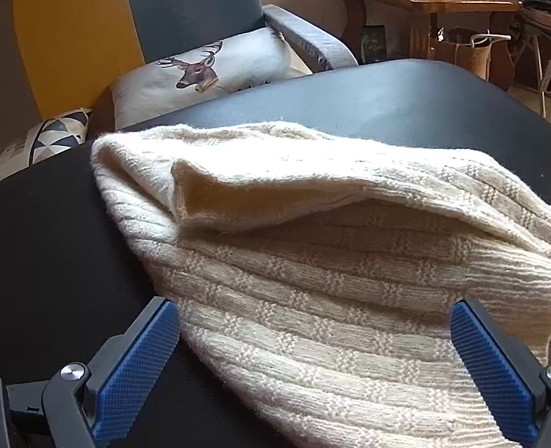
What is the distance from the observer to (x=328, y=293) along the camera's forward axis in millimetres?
222

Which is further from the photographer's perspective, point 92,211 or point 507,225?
point 92,211

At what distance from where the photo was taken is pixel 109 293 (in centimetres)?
29.2

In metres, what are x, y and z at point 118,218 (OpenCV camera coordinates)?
(-0.159, -0.003, 0.322)

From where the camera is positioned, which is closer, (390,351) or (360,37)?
(390,351)

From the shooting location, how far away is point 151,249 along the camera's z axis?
10.54 inches

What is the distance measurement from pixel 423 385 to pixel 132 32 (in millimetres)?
1042

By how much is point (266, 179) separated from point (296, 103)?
0.28 metres

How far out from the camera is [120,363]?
83mm

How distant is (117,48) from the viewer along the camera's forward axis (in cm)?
83.5

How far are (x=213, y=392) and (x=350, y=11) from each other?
140.0 cm

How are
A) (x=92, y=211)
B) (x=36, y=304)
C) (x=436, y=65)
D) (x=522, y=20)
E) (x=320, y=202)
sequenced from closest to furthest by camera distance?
(x=320, y=202)
(x=36, y=304)
(x=92, y=211)
(x=436, y=65)
(x=522, y=20)

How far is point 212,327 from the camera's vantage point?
0.738 ft

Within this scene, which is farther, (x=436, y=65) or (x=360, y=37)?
(x=360, y=37)

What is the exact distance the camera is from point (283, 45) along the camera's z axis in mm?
817

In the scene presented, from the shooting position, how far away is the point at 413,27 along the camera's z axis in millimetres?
874

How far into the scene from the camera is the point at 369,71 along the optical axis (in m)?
0.52

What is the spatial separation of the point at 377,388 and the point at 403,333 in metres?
0.04

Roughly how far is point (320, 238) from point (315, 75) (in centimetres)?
39.4

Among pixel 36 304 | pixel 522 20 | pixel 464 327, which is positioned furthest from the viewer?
pixel 522 20

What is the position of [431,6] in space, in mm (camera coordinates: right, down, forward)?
(436, -623, 769)

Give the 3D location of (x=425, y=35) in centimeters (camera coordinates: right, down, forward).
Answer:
(45.6, -58.5, 88.3)

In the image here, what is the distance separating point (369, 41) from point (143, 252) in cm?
129.6
